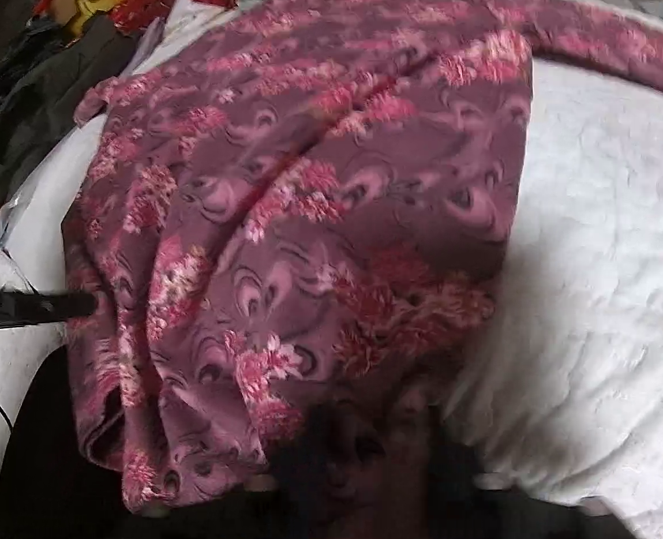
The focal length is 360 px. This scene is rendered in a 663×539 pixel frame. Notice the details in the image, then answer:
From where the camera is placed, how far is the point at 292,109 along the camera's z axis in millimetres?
202

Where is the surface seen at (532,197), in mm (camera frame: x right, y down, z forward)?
(85, -34, 134)

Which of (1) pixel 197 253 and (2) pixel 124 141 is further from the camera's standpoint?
(2) pixel 124 141

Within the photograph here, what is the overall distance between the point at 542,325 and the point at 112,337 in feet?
0.77

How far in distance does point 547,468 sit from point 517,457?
0.01 meters

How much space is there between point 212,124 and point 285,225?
0.12 metres

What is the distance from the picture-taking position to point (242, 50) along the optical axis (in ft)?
0.89

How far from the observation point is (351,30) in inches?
9.61

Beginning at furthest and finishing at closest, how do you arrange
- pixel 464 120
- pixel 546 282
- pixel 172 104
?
pixel 172 104, pixel 464 120, pixel 546 282

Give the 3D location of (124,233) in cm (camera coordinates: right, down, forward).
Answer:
(-12.5, -2.6, 18.8)

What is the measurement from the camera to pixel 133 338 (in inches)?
6.56

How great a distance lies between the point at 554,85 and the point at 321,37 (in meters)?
0.18

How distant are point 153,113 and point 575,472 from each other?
38.7 cm

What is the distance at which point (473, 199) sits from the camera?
0.454ft

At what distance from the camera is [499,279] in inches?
4.86

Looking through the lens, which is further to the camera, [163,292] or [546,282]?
[163,292]

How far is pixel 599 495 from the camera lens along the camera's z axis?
8.7 cm

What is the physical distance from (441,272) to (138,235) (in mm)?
168

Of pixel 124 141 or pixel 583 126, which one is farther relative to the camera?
pixel 124 141

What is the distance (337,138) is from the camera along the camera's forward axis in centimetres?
17.8

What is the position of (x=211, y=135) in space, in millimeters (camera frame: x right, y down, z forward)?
(-82, -92, 219)

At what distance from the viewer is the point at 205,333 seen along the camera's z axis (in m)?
0.16

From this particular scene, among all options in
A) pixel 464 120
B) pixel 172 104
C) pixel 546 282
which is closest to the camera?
pixel 546 282
